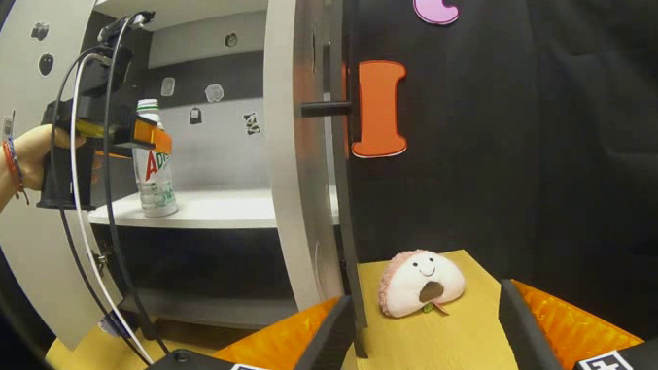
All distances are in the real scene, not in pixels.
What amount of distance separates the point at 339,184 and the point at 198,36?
0.62 m

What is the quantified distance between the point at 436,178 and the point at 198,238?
74.2 cm

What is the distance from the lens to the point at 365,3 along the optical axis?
0.82 m

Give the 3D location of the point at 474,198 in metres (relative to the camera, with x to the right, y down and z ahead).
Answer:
(0.475, 0.057, 0.940)

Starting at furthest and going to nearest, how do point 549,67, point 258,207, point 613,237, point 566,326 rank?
point 549,67 > point 613,237 > point 258,207 > point 566,326

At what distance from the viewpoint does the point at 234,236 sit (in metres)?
0.81

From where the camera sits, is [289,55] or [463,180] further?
[463,180]

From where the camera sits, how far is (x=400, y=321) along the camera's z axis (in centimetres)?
64.7

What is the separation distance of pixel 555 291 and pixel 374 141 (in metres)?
0.92

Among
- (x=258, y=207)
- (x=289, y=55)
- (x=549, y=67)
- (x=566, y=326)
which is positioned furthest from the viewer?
(x=549, y=67)

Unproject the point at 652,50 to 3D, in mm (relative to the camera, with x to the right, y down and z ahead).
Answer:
(847, -416, 412)

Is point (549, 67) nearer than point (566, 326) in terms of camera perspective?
No

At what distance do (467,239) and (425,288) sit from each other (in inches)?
16.23

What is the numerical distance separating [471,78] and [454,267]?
26.44 inches

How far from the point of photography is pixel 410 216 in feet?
3.15

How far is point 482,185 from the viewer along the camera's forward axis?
0.93 metres

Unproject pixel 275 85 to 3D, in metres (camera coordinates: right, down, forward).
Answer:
(-0.029, -0.054, 0.147)

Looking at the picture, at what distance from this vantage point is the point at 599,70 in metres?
0.61

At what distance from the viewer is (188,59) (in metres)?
0.69

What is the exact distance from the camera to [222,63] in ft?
2.27

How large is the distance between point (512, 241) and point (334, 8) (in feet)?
3.37

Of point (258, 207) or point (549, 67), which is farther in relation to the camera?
point (549, 67)

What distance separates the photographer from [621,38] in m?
0.50
